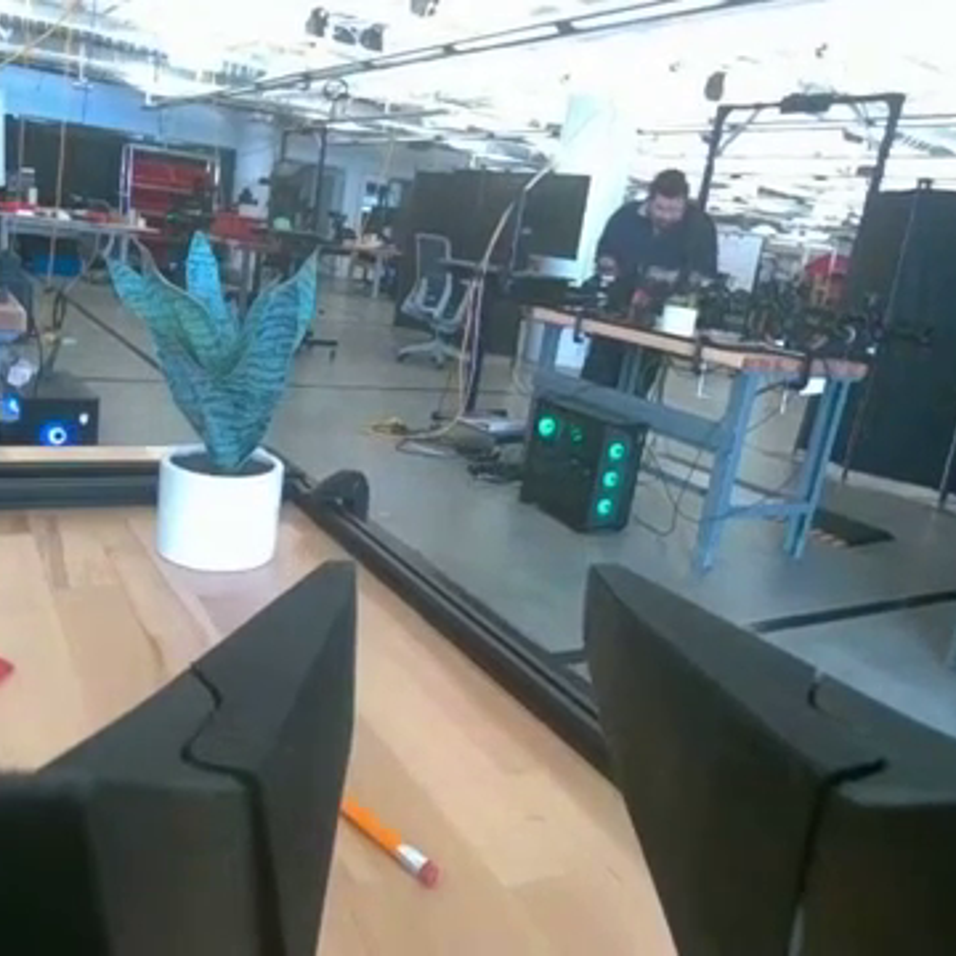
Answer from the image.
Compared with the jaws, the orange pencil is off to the left.
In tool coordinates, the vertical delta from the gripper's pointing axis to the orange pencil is 23.2 centimetres down.
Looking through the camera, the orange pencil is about 39.2 centimetres away.
